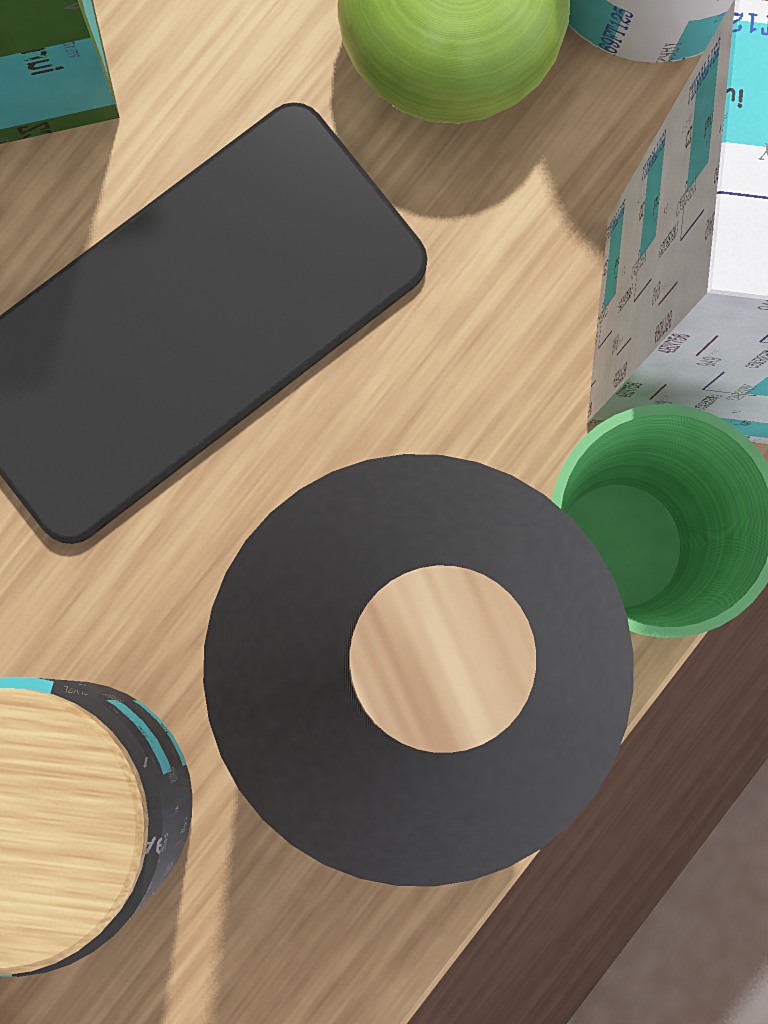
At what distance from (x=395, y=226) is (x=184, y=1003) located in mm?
266

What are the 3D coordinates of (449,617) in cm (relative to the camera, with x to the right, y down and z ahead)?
(1.1, 1.7, 29.0)

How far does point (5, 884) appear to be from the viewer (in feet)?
1.509

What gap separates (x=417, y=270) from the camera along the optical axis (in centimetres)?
60.5

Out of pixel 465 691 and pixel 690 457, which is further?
pixel 690 457

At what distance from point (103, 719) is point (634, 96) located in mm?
292

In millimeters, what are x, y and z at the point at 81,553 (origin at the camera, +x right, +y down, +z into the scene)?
(-101, 14, 600)

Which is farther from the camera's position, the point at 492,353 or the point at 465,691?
the point at 492,353

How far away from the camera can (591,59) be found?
2.043ft

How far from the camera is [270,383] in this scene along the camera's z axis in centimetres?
59.9

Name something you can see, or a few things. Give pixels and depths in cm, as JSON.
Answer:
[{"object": "bottle", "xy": [418, 670], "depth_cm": 28.9}, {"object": "phone", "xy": [193, 318], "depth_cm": 60.1}]

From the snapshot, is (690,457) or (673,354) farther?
(690,457)

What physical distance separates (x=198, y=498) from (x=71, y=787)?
0.160 m

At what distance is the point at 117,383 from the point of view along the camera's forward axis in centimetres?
59.8

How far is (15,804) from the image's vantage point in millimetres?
462

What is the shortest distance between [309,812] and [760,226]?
0.174 meters

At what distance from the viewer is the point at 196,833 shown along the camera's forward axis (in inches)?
23.29

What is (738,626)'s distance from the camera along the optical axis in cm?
146.4
